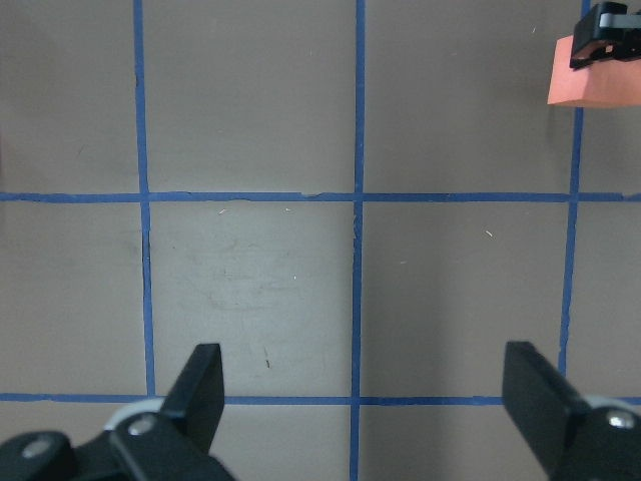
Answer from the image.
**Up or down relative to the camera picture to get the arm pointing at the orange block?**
Up

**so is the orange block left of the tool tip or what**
No

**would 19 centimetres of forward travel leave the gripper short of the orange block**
Yes

